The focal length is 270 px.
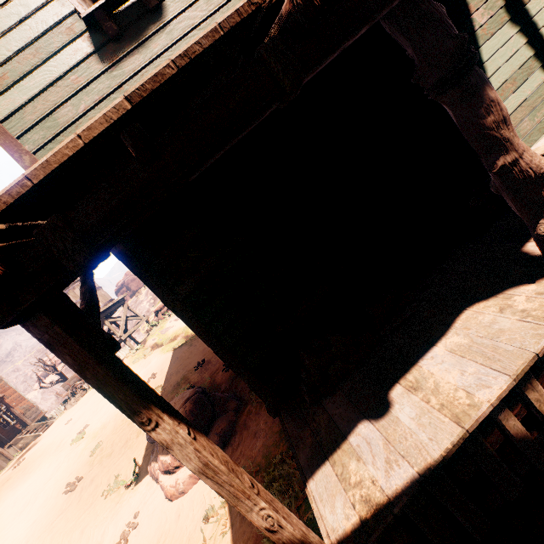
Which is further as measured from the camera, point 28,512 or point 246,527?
point 28,512

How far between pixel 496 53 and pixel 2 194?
613cm

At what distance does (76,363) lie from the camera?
1.51 meters

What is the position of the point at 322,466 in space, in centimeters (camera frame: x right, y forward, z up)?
(46, 247, -177)

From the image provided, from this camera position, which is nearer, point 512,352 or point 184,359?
point 512,352

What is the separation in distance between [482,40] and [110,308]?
2182cm

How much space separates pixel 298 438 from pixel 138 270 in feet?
8.67

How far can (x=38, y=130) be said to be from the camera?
302 cm

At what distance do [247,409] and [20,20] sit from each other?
7.20 metres

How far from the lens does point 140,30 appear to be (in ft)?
10.4

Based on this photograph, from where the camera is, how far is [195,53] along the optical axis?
3.81 feet

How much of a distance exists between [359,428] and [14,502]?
14.9 m

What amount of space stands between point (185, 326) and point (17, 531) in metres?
10.2

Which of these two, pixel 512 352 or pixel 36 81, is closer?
pixel 512 352

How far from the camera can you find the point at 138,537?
5480 mm

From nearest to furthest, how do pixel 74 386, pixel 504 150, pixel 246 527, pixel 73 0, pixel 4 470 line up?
pixel 504 150 < pixel 73 0 < pixel 246 527 < pixel 4 470 < pixel 74 386

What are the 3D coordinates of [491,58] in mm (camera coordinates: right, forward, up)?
(3288, 4070, 3199)

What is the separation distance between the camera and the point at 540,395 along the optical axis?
81.3 inches

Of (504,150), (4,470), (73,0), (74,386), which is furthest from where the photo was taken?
(74,386)

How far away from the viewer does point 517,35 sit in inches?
163

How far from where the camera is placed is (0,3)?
289 cm

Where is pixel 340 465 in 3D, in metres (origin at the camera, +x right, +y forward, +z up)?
(0.59, 2.35, -1.67)

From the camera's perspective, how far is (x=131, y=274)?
50.1 m
